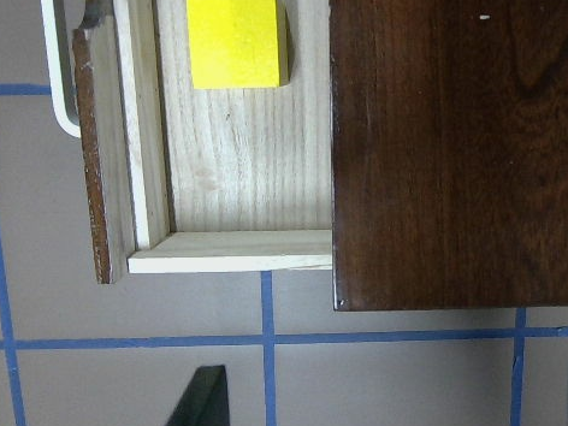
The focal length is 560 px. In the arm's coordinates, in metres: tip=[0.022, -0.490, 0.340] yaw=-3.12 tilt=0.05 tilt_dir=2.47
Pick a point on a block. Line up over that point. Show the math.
Block: at (236, 31)
Spot straight below the gripper: (366, 248)
Error right in the picture ~ -0.068 m
Error up in the picture ~ 0.115 m
Picture right, in the arm's axes = (cos(yaw), sin(yaw)) = (cos(-3.12), sin(-3.12)) = (-1.000, -0.022)
Picture up, in the arm's axes = (-sin(yaw), cos(yaw)) = (0.022, -1.000)
Move = error right * picture right + error up * picture up = -0.068 * (-1.000, -0.022) + 0.115 * (0.022, -1.000) = (0.071, -0.114) m
Goal = tip + move = (0.022, -0.490) + (0.071, -0.114) = (0.093, -0.604) m
Distance to move = sqrt(0.071**2 + (-0.114)**2) = 0.134 m
Lined up to begin with (within 0.02 m)? 0.134 >= 0.02, so no
